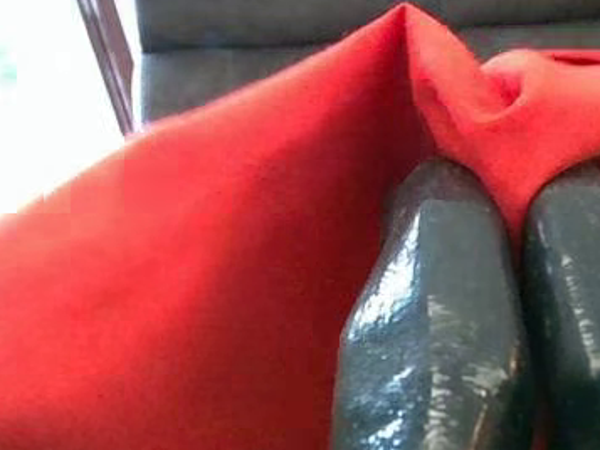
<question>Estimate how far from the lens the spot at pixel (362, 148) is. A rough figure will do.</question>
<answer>4 in</answer>
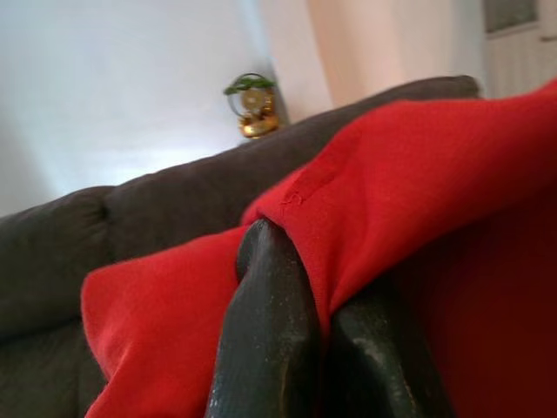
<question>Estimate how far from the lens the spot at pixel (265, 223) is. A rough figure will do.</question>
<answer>3 in</answer>
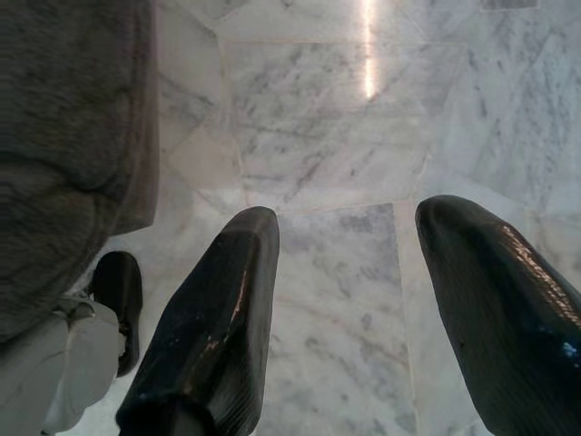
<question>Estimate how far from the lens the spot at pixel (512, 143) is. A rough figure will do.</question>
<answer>32 in</answer>
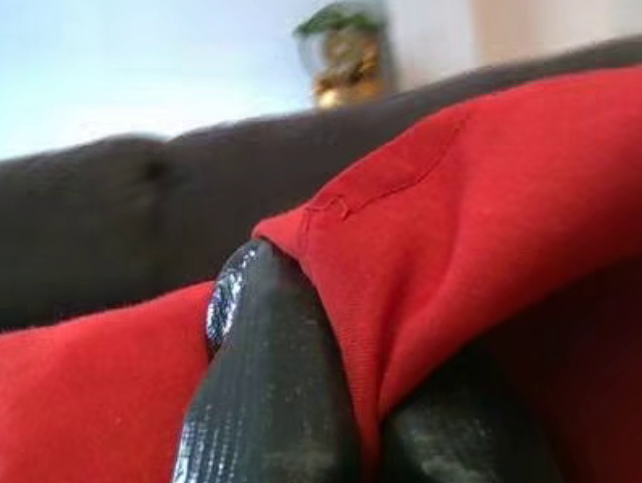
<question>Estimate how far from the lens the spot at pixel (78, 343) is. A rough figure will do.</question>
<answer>4 in</answer>
